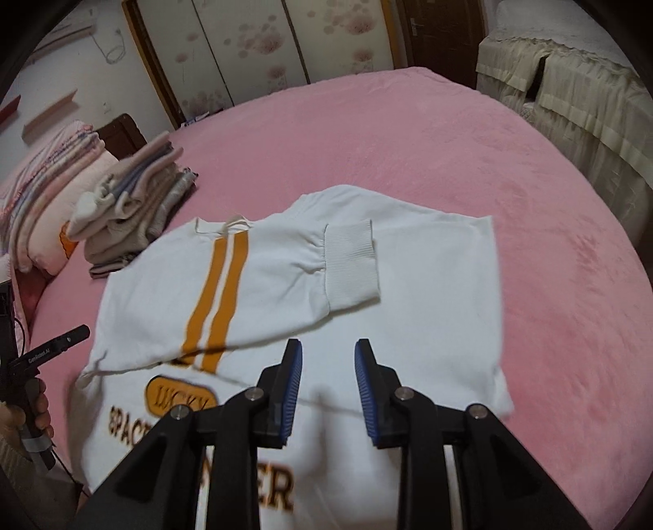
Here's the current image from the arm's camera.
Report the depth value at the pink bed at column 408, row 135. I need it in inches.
Approx. 14.1 inches.
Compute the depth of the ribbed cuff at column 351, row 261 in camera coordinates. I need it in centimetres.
Approx. 22.0 centimetres.
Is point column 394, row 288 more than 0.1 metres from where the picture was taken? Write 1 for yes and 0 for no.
1
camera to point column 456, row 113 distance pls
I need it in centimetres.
Approx. 39.0 centimetres.
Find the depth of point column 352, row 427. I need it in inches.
Approx. 5.7 inches.
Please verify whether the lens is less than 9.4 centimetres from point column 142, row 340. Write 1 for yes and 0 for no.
0
